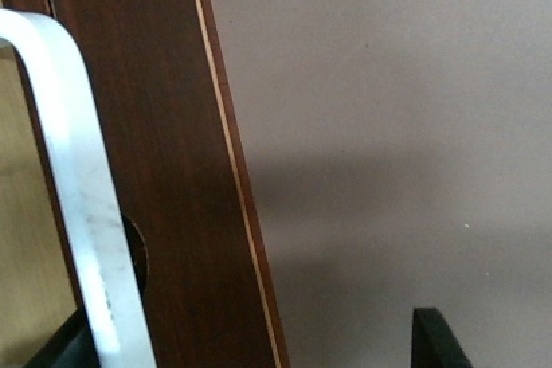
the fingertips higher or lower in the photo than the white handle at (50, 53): Lower.
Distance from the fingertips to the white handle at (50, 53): 103 mm.
